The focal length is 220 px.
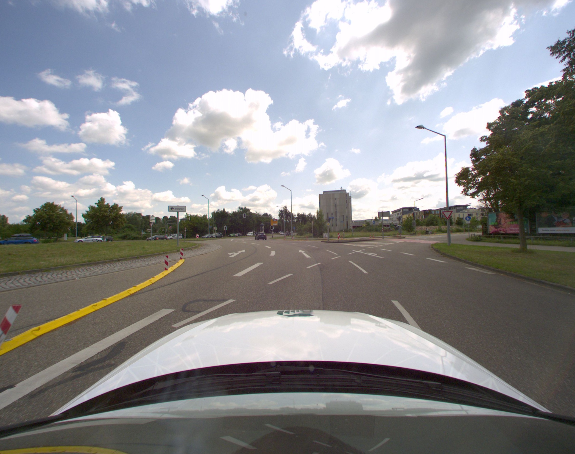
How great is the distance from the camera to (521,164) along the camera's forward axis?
38.5 feet

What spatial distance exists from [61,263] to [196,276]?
552 centimetres

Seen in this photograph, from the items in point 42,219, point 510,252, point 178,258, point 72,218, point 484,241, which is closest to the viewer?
point 178,258

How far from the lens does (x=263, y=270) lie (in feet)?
25.9

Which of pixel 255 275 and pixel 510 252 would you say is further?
pixel 510 252

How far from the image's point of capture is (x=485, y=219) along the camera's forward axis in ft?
94.6

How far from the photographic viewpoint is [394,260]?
10.4 m

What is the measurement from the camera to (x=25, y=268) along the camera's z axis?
24.1 feet

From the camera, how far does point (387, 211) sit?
109 feet

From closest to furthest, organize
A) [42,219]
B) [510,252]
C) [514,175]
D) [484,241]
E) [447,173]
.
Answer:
1. [514,175]
2. [510,252]
3. [447,173]
4. [484,241]
5. [42,219]

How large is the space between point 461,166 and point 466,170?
1.20ft

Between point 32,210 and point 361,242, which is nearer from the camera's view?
point 361,242

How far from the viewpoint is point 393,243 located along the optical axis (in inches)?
920

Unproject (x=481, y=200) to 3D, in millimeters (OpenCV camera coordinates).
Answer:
(12939, -1702, 14522)

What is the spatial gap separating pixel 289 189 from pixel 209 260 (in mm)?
34945

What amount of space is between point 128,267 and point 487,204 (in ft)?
65.6

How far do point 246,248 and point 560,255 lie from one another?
60.4 feet

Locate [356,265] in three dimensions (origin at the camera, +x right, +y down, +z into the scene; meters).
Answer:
(2.76, 1.52, 8.76)

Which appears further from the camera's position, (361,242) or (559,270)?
(361,242)

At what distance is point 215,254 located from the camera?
13138 millimetres

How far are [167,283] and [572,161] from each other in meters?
20.7

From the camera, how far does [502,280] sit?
6.32 metres

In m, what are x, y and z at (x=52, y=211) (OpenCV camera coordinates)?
(-52.34, -3.30, 50.65)
